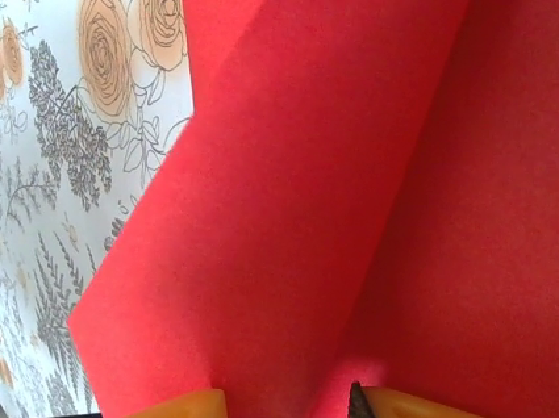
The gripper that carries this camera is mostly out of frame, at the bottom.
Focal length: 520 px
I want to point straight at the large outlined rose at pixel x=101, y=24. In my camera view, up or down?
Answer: Up.
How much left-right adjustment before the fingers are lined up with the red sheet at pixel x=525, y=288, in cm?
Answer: Right by 3.1 cm.
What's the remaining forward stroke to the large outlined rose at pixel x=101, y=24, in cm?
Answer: Approx. 9.6 cm.
